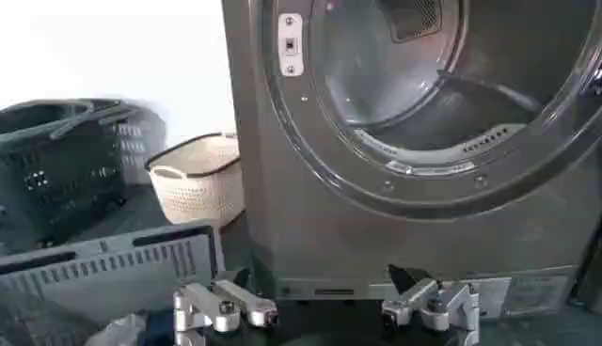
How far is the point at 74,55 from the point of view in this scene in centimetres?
63.5

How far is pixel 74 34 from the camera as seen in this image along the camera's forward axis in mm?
616

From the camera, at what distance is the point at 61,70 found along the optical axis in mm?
648

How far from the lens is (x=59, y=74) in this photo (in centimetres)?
65.1
